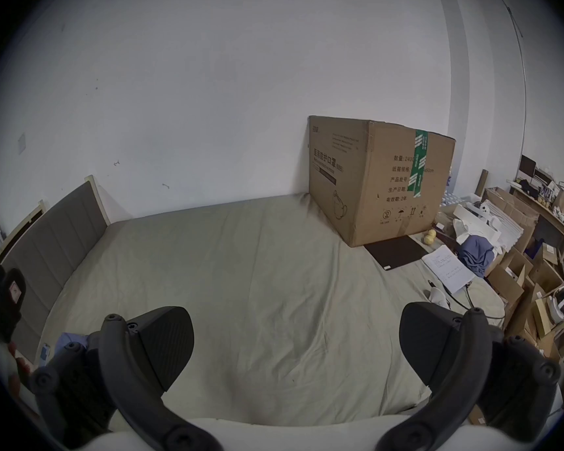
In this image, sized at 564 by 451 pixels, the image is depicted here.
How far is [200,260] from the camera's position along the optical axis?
2.291 ft

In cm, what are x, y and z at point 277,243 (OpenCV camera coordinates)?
(-1.7, 7.7, 77.5)

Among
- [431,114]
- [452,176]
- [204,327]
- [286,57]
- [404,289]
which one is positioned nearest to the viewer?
[204,327]

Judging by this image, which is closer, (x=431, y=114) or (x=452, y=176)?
(x=431, y=114)

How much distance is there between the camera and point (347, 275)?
1.991 ft

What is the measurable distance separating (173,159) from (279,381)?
117.0 cm

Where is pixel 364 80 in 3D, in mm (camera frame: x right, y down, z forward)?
(523, -944, 880)

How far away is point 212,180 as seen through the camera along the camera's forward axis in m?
1.081

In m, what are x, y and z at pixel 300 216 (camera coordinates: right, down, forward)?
(0.094, -0.045, 0.963)

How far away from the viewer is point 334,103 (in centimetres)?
95.8

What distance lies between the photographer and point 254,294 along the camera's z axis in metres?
0.561

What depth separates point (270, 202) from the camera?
3.703 ft

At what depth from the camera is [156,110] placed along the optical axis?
778 millimetres

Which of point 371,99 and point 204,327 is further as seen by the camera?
point 371,99

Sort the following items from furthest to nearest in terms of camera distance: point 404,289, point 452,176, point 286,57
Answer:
point 452,176 > point 286,57 > point 404,289

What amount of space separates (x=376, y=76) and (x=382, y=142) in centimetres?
85.7

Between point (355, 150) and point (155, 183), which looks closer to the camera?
point (355, 150)

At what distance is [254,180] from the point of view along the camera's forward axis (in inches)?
45.01

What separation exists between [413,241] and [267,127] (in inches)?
38.99

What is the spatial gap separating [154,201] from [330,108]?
1.287m

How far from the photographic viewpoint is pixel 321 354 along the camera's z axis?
387 mm

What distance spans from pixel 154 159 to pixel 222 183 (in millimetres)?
471

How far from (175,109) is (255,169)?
2.028 feet
